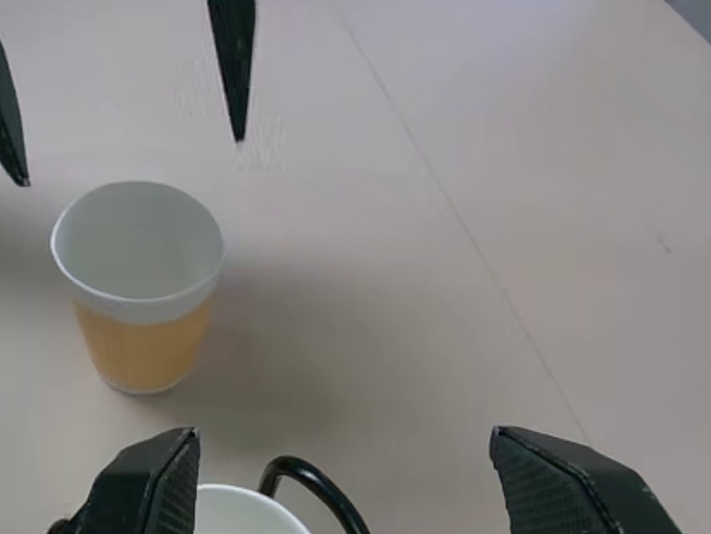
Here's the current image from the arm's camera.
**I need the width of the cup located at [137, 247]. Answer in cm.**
6.7

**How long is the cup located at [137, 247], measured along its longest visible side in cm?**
9.9

